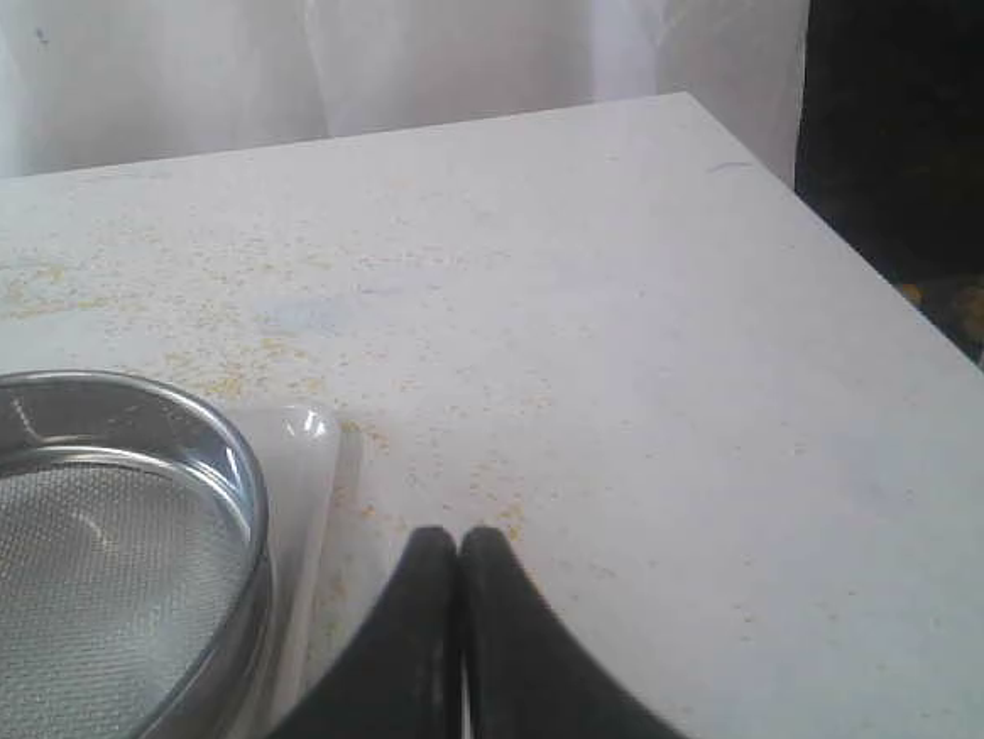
Q: How much approach distance remains between the fingertips and the sieve located at (63,577)? Round it.
A: 17 cm
Q: Relative to the gripper, how far over to the left or right is the sieve located at (63,577)? Round it.
A: 14 cm to the left
